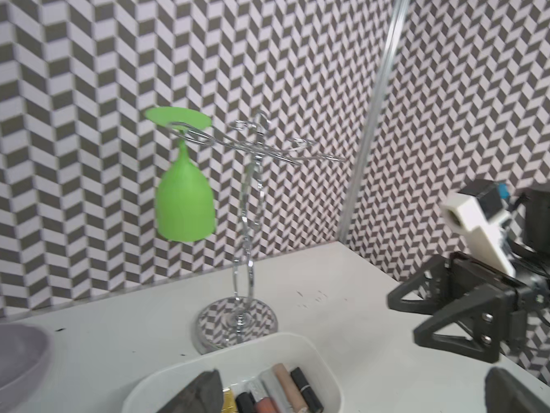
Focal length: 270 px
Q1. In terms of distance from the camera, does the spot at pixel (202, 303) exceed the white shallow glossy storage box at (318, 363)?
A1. Yep.

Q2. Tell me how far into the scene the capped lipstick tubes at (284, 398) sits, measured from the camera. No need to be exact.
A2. 407 mm.

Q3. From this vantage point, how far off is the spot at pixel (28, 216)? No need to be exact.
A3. 526 mm.

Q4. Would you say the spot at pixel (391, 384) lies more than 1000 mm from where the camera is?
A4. Nope.

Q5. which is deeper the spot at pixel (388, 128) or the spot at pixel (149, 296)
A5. The spot at pixel (388, 128).

